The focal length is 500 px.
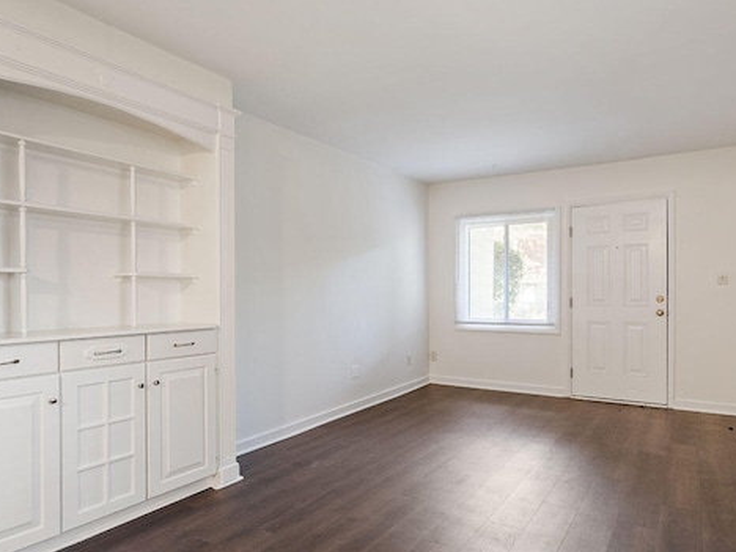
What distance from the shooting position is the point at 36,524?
225cm

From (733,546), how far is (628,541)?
460mm

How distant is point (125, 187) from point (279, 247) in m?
1.24

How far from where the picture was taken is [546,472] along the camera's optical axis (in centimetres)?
302

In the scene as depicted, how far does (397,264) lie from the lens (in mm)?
5457

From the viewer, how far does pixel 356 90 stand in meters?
3.28

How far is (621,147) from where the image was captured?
171 inches

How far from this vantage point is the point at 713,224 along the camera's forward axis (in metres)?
4.32

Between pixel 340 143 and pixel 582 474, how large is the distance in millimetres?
3257

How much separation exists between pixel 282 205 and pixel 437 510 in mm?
2560

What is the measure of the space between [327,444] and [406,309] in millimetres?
2203

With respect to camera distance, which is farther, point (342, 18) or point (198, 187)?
point (198, 187)

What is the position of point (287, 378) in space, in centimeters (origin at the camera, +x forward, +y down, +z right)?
(402, 82, -63)

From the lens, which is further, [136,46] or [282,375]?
[282,375]

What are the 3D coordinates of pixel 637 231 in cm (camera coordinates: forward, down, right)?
(470, -43, 267)

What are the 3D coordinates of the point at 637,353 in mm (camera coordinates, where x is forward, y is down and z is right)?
(4653, 762, 2668)

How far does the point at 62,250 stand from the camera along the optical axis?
108 inches

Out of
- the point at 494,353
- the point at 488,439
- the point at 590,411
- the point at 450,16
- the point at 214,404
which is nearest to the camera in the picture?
the point at 450,16

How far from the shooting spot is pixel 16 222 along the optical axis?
102 inches

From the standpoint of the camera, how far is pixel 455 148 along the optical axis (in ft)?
14.8

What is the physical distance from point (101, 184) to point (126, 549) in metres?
1.88

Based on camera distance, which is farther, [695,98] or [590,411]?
[590,411]

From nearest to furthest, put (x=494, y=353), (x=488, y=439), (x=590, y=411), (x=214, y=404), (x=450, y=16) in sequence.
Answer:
1. (x=450, y=16)
2. (x=214, y=404)
3. (x=488, y=439)
4. (x=590, y=411)
5. (x=494, y=353)
